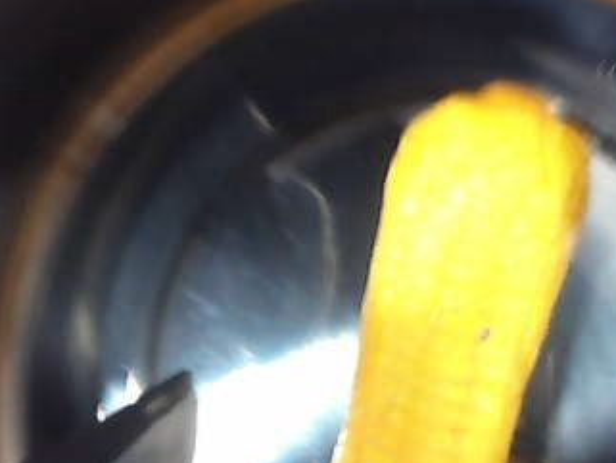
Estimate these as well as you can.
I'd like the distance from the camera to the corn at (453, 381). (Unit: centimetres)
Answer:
Looks like 14.8 cm.
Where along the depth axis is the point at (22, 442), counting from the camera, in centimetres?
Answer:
Looks like 18.2 cm.
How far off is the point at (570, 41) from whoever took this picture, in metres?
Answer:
Roughly 0.177 m from the viewpoint.
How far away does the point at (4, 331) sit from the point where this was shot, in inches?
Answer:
Around 7.0 in.
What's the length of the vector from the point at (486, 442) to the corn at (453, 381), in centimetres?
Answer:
approx 1.2 cm
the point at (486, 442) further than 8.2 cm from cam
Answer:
Yes
